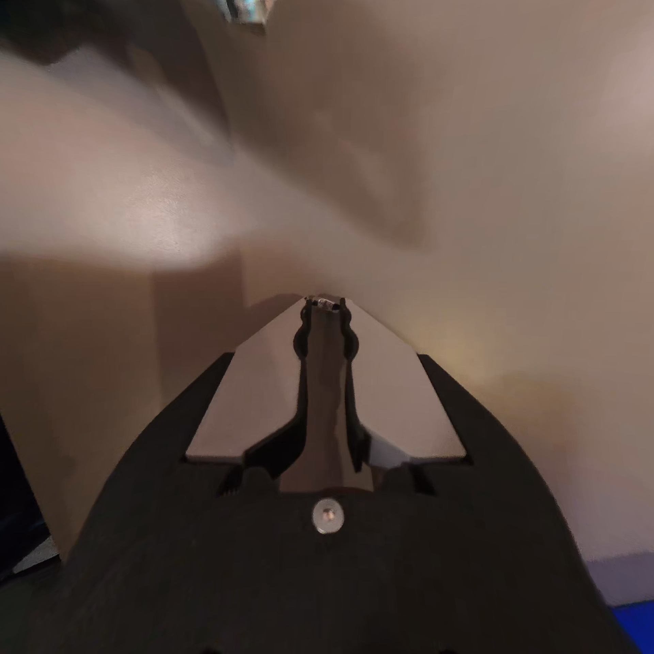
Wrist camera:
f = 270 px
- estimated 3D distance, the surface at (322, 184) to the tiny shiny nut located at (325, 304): 0.069 meters.
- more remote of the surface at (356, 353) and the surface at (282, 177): The surface at (282, 177).
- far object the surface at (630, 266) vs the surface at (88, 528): The surface at (630, 266).
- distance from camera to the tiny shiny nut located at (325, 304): 0.153 meters.
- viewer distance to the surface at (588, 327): 0.160 meters.
